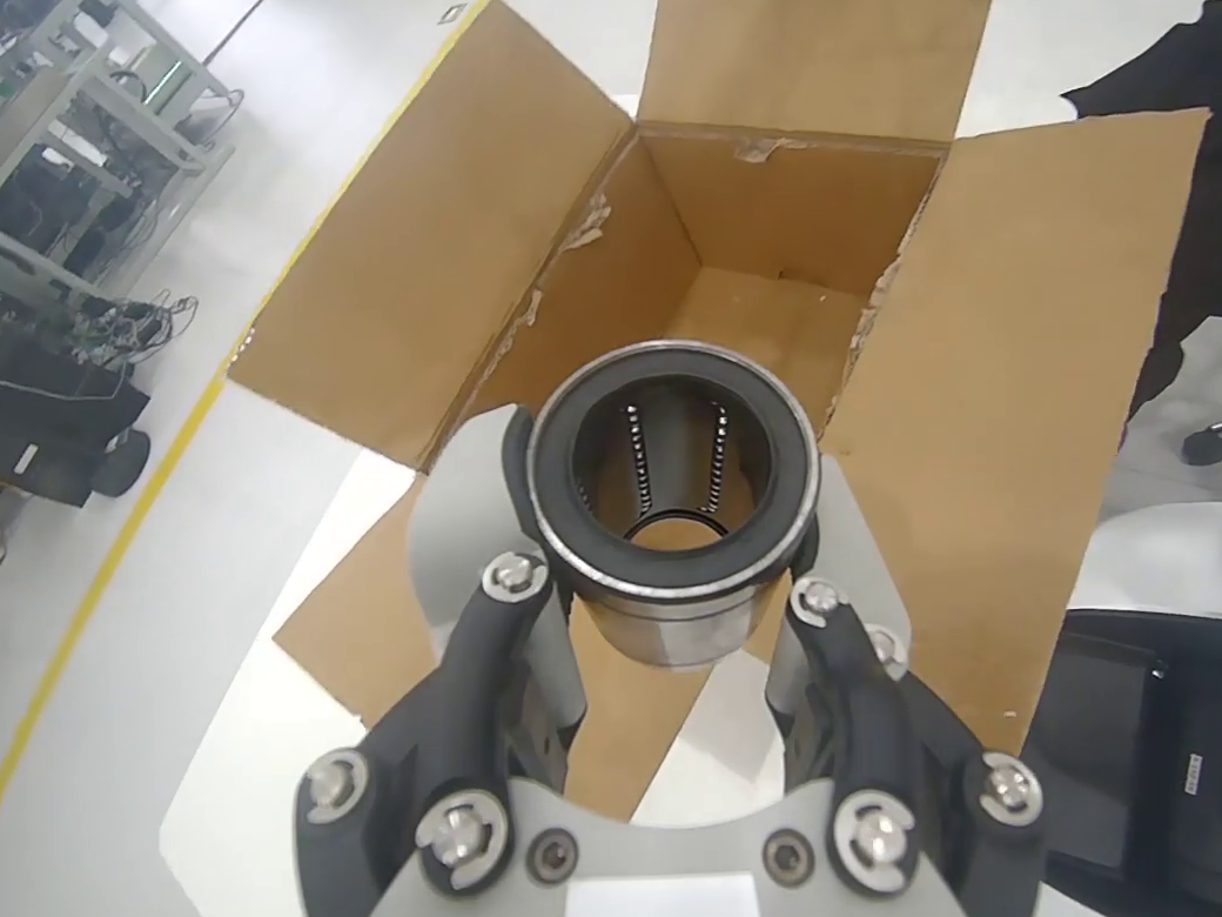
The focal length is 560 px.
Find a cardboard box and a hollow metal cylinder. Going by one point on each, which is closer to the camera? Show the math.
Cardboard box: at (954, 307), depth ≈ 25.7 cm
Hollow metal cylinder: at (672, 459), depth ≈ 13.6 cm
Compare the depths: 13.6 < 25.7
Closer: hollow metal cylinder
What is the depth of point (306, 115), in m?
2.542
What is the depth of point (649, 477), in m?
0.141
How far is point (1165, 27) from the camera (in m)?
1.220
